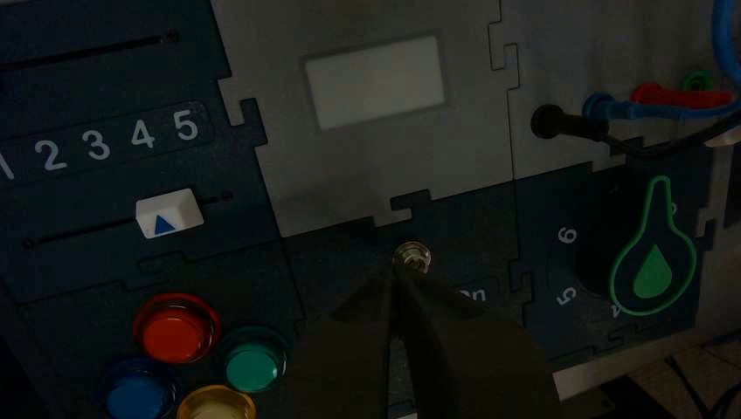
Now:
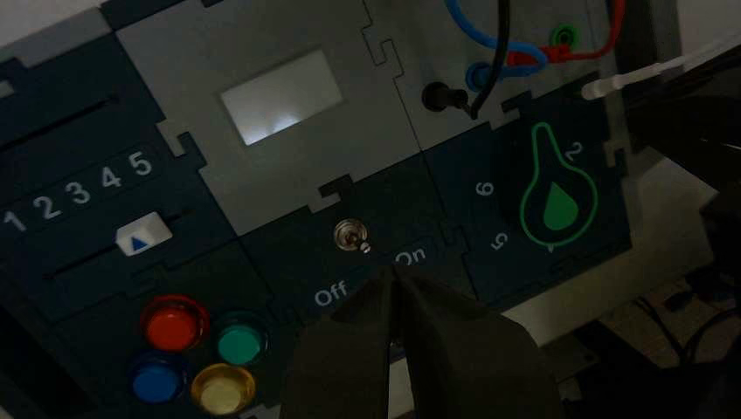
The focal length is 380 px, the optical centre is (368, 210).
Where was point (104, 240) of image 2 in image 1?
[115, 212]
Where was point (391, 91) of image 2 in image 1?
[500, 103]
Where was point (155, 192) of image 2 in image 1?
[194, 164]
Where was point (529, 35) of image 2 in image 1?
[660, 74]
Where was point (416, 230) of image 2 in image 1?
[484, 267]
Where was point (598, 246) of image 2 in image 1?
[662, 319]
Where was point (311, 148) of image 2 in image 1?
[394, 151]
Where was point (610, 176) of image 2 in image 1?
[694, 247]
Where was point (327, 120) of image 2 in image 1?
[421, 122]
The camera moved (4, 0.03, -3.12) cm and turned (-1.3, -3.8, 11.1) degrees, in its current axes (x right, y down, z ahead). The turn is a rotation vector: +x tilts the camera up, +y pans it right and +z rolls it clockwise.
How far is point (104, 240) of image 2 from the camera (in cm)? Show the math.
Match in image 1: (115, 212)
Lens distortion: small
Without the rotation = (115, 212) rotated by (1.3, 3.8, -11.1) degrees = (154, 248)
Parallax in x = 154 - 104 = 50 px
Pixels from centre = 154 - 368 = -214 px
Depth = (focal length * move right - pixels from centre * move ahead) / parallax = (380 * 4 - (-214) * (-3.12)) / 50 = (1520 - 667.68) / 50 = 852.32 / 50 = 17.0 cm
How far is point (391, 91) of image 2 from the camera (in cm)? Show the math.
Match in image 1: (500, 103)
Lens distortion: small
Without the rotation = (500, 103) rotated by (1.3, 3.8, -11.1) degrees = (505, 64)
Parallax in x = 505 - 391 = 114 px
Pixels from centre = 505 - 368 = 137 px
Depth = (focal length * move right - pixels from centre * move ahead) / parallax = (380 * 4 - 137 * (-3.12)) / 114 = (1520 - (-427.44)) / 114 = 1947.44 / 114 = 17.1 cm
